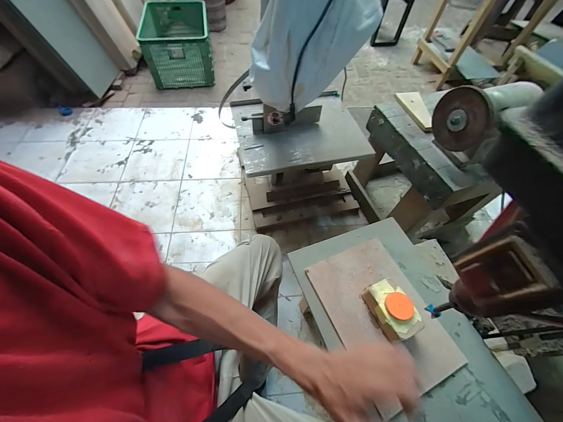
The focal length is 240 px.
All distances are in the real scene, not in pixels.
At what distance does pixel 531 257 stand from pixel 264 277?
560mm

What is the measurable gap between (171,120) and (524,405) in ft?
5.735

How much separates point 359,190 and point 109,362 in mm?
1105

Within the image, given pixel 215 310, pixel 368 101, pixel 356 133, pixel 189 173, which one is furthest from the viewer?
pixel 368 101

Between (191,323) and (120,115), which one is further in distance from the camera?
(120,115)

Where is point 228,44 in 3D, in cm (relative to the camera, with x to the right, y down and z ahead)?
(-47.6, -149.0, 217.6)

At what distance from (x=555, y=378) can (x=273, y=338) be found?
1059 mm

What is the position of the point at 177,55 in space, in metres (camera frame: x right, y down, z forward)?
(-0.684, -1.021, 1.598)

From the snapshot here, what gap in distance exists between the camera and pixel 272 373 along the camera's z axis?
0.800 m

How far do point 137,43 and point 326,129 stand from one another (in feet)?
5.563

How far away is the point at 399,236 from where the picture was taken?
0.490 meters

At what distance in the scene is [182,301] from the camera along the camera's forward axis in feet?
1.028

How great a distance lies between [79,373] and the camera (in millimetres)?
208

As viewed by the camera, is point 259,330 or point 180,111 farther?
point 180,111

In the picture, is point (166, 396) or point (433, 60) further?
point (433, 60)

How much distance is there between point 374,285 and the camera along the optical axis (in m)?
0.384

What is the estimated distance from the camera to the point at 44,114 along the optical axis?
1444mm

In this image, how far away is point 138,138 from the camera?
4.568 feet

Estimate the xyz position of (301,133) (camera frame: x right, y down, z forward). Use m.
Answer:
(0.076, -0.288, 0.901)

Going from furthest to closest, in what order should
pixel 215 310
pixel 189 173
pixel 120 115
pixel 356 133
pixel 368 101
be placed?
1. pixel 368 101
2. pixel 120 115
3. pixel 189 173
4. pixel 356 133
5. pixel 215 310

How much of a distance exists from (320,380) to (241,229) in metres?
0.827

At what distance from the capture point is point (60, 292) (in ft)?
0.643

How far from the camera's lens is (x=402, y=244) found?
0.480 meters
